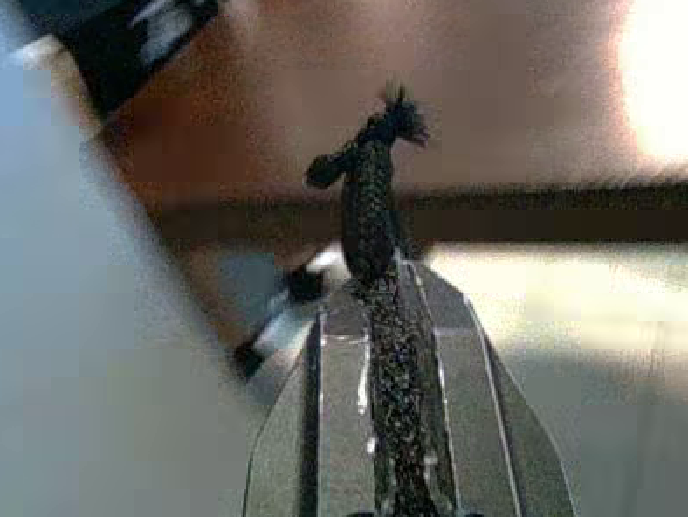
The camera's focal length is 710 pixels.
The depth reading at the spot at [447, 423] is 0.077 m.
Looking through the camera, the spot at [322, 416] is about 0.079 m away.
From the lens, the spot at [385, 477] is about 0.073 m away.
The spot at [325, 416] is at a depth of 0.079 m.
